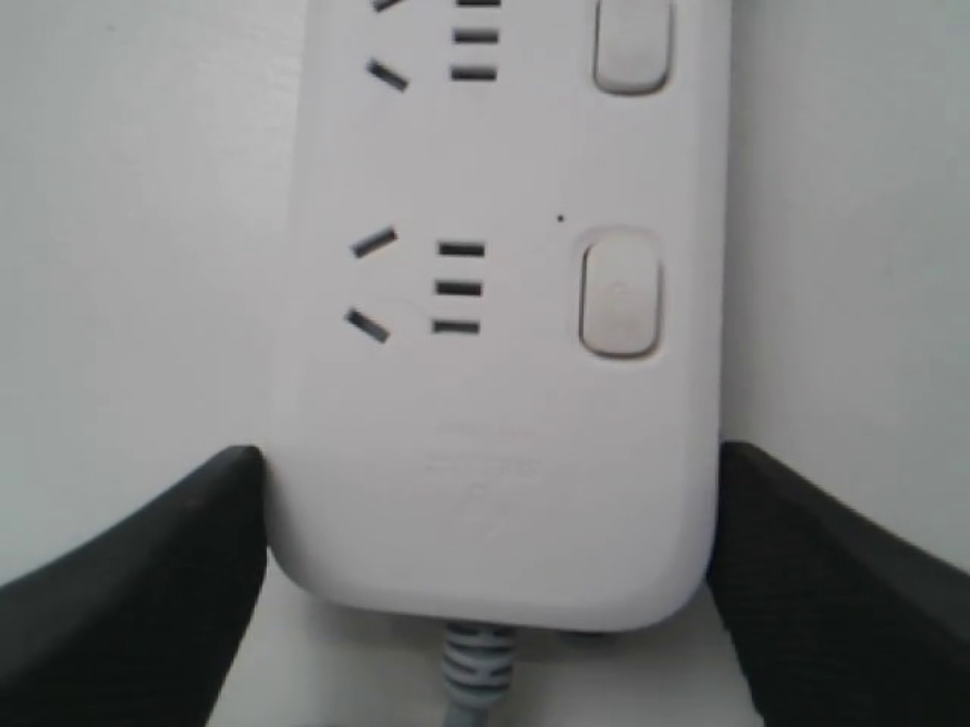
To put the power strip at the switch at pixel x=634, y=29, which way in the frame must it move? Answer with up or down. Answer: Up.
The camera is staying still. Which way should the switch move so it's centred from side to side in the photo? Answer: Left.
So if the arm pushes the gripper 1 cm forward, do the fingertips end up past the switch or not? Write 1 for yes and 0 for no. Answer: 0
